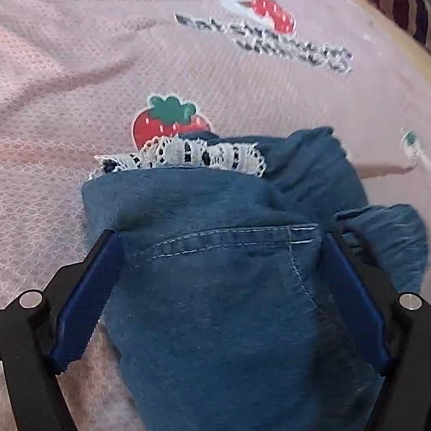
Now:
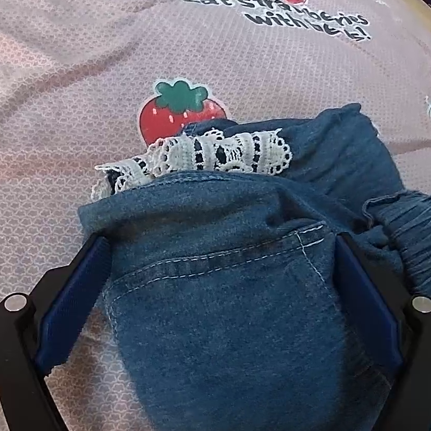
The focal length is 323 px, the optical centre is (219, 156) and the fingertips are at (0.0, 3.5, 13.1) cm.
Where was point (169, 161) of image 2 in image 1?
[164, 155]
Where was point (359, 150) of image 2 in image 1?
[326, 167]
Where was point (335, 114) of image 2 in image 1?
[306, 134]
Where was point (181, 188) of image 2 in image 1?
[176, 173]
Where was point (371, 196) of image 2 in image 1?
[339, 209]
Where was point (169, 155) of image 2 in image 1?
[164, 151]
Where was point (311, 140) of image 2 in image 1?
[283, 155]
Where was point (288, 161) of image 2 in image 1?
[262, 172]
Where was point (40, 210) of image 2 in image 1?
[40, 195]
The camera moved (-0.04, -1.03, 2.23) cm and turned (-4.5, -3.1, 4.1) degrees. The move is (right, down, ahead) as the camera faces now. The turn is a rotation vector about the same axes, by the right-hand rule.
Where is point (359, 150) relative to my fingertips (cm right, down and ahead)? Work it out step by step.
In image 1: (326, 167)
Lens distortion: large, but it mostly cancels out here
Without the rotation = (326, 167) rotated by (4.5, 3.1, -4.1) degrees = (346, 133)
Parallax in y = 133 - 150 = -17 px
Pixels from centre = 133 - 156 = -23 px
Depth = (focal length * move down - pixels from centre * move ahead) / parallax = (323 * (-1.03) - (-23) * 2.23) / (-17) = (-332.69 - (-51.29)) / (-17) = -281.4 / (-17) = 16.6 cm
Right of the camera ~ 7.7 cm
Down from the camera ~ -0.4 cm
From the fingertips = (right, down, depth) - fingertips = (7.7, -0.4, 16.6) - (0.0, 3.5, 13.1) = (7.7, -3.9, 3.5) cm
Would the fingertips close on that exact spot? no
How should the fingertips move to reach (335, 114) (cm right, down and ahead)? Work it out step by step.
In image 1: (306, 134)
Lens distortion: small
Without the rotation = (306, 134) rotated by (4.5, 3.1, -4.1) degrees = (323, 101)
Parallax in y = 101 - 114 = -13 px
Pixels from centre = 101 - 156 = -55 px
Depth = (focal length * move down - pixels from centre * move ahead) / parallax = (323 * (-1.03) - (-55) * 2.23) / (-13) = (-332.69 - (-122.65)) / (-13) = -210.04 / (-13) = 16.2 cm
Right of the camera ~ 6.1 cm
Down from the camera ~ -2.2 cm
From the fingertips = (right, down, depth) - fingertips = (6.1, -2.2, 16.2) - (0.0, 3.5, 13.1) = (6.1, -5.7, 3.1) cm
Would the fingertips close on that exact spot? no
